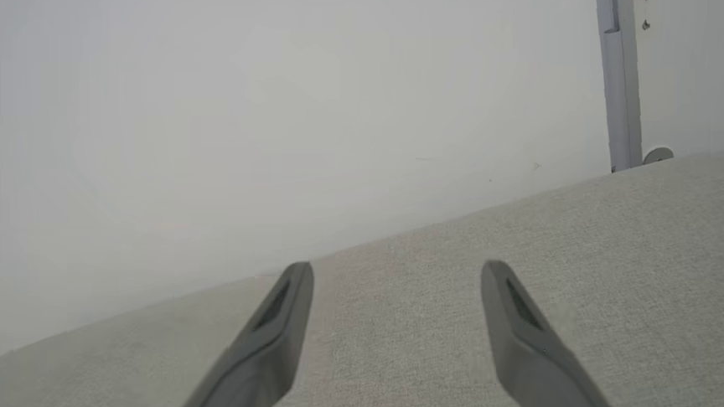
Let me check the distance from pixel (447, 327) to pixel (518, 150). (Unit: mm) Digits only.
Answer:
328
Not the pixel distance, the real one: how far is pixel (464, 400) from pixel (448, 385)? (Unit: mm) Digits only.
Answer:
15
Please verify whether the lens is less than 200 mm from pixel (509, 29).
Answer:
no
